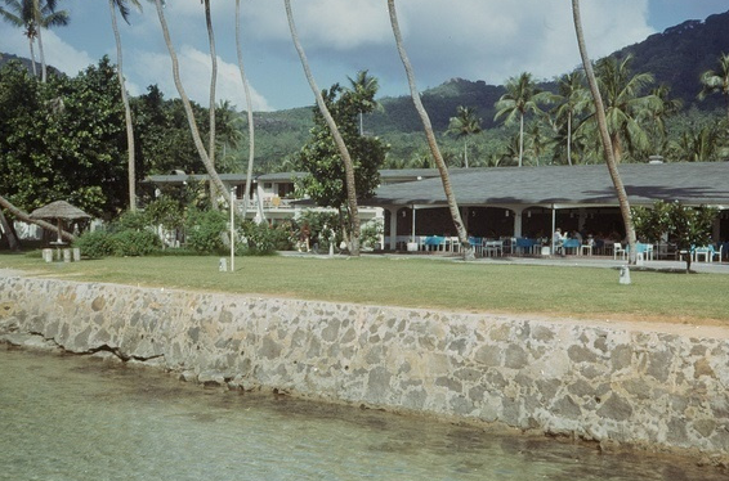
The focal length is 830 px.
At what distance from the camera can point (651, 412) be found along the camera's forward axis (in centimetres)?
1118

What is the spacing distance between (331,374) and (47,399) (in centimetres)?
472

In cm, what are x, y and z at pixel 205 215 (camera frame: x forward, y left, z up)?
(3466, 663, 105)

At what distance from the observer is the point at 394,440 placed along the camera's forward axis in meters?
11.7

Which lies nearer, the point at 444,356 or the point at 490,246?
the point at 444,356

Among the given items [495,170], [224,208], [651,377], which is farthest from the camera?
[495,170]

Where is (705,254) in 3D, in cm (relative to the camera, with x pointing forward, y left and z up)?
(3038, -1248, -50)

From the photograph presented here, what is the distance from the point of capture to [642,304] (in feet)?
49.7

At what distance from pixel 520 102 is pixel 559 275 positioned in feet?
162

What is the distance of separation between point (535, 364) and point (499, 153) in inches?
2654

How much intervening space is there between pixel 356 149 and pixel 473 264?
1168 centimetres

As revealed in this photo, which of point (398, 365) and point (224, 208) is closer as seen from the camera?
point (398, 365)

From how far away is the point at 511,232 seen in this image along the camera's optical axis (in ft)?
127

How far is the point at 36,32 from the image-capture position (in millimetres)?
54739

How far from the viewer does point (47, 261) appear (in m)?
27.8

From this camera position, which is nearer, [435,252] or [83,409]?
[83,409]

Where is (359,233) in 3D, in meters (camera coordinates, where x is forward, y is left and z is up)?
(36.34, 0.20, 0.31)

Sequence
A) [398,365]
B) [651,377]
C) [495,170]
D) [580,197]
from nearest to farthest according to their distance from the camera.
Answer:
[651,377]
[398,365]
[580,197]
[495,170]

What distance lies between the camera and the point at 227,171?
70.2 metres

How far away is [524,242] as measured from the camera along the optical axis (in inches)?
1330

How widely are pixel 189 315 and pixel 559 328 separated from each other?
7656mm

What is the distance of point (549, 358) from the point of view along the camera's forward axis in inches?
475

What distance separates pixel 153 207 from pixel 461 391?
24.7m
